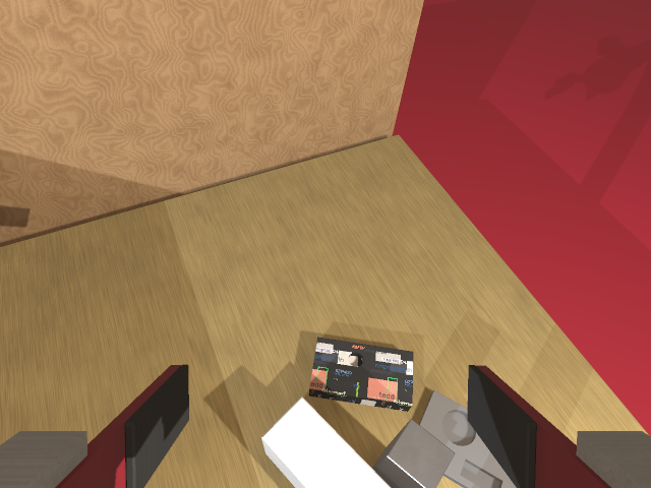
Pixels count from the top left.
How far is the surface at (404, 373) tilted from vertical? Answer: 90 deg.
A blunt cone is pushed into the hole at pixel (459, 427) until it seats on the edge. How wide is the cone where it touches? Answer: 4 cm.
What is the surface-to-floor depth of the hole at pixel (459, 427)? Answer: 1 cm.
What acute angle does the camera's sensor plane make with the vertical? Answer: 54 deg.
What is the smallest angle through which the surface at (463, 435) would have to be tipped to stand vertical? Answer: 90 deg.
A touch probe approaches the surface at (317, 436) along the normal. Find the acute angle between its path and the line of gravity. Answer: 0 deg.
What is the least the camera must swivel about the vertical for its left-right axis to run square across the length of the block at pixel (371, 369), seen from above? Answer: 87 deg.
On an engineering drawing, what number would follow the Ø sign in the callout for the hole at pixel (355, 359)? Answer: 2 cm.
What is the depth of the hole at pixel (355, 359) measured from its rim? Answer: 1 cm.
